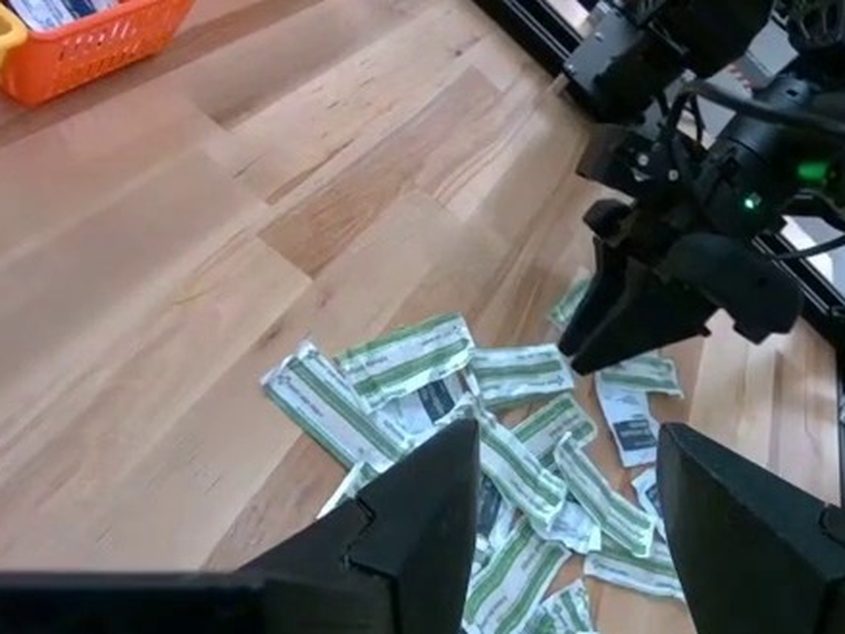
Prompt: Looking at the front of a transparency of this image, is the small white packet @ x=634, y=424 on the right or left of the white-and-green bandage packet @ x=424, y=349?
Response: right

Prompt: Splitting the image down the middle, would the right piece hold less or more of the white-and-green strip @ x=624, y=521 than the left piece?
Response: more

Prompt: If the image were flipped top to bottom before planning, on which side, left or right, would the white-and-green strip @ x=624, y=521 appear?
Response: right

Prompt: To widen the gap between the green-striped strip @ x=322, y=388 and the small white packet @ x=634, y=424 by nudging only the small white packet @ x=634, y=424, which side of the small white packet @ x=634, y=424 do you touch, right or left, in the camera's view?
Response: left

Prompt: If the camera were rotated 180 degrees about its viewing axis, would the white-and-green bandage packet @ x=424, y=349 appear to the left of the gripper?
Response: no

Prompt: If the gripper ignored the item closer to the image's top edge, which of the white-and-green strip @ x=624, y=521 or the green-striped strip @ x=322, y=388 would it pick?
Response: the white-and-green strip

